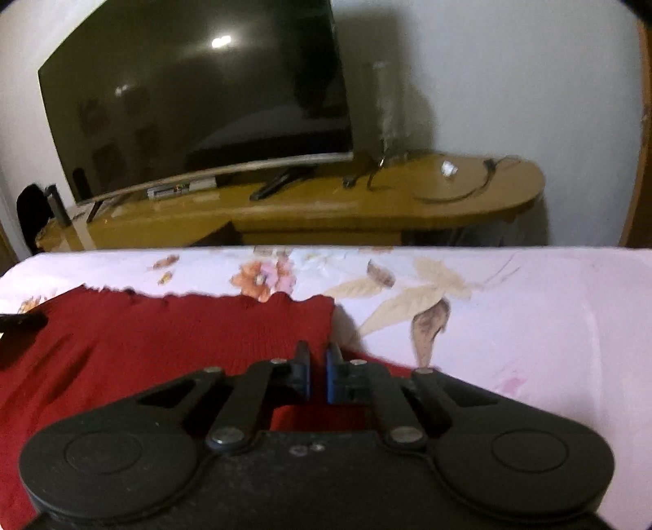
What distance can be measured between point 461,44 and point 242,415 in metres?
0.944

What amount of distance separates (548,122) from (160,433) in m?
1.042

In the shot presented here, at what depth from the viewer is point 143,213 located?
30.69 inches

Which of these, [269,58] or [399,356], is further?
[269,58]

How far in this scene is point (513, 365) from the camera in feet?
0.513

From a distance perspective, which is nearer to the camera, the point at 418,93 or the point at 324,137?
the point at 324,137

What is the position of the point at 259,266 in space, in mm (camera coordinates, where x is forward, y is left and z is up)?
(286, 55, 11)

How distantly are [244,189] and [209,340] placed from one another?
2.063ft

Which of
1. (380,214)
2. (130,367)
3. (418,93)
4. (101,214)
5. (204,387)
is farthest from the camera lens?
(101,214)

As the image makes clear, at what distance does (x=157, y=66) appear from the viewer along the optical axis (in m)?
0.564

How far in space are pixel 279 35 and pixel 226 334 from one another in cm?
63.2

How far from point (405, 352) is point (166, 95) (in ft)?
2.682

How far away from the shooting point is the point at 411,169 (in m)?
0.686

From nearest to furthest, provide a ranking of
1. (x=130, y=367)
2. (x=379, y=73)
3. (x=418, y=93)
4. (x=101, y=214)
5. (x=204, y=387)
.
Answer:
(x=204, y=387) → (x=130, y=367) → (x=379, y=73) → (x=418, y=93) → (x=101, y=214)

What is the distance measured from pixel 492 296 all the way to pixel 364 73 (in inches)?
25.71

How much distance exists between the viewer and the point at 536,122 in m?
0.631

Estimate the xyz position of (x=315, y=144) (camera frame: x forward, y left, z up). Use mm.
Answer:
(638, 5, 299)

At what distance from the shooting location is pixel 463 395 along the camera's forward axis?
73 mm

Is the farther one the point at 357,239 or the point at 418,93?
the point at 418,93

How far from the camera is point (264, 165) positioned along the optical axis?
69.5cm

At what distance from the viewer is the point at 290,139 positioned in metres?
0.644

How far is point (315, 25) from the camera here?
463mm

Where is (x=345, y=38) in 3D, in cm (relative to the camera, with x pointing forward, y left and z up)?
(65.3, -7.9, 67.1)
